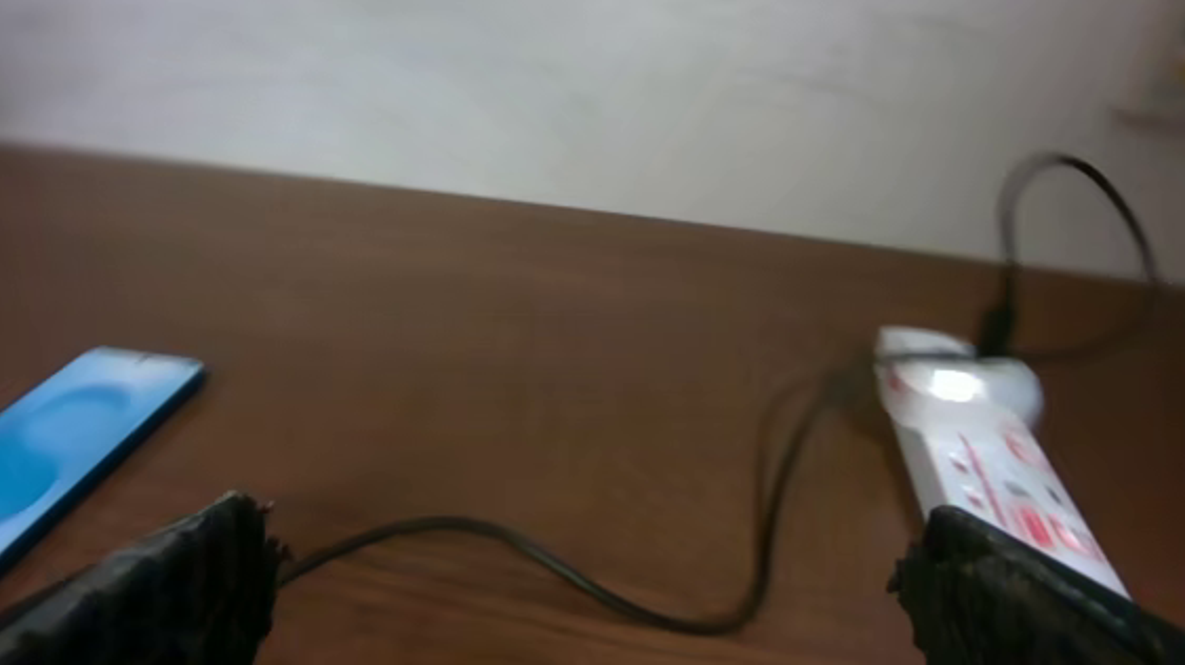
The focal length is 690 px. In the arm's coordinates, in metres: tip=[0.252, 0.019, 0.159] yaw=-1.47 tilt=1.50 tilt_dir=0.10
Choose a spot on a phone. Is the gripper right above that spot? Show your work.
Phone: at (15, 474)
Going straight down, the gripper lands: below the image
Error right in the image ≈ -0.252 m
Error up in the image ≈ 0.155 m
Image right, in the arm's axes = (cos(yaw), sin(yaw)) = (cos(-1.47), sin(-1.47)) = (0.101, -0.995)
Image up, in the arm's axes = (-sin(yaw), cos(yaw)) = (0.995, 0.101)
Move = error right × image right + error up × image up = -0.252 × (0.101, -0.995) + 0.155 × (0.995, 0.101) = (0.129, 0.266) m
Target = tip + move = (0.252, 0.019) + (0.129, 0.266) = (0.381, 0.285) m
Length of the move = √(0.129² + 0.266²) = 0.296 m
Lined up (within 0.02 m)? 0.296 ≥ 0.02, so no
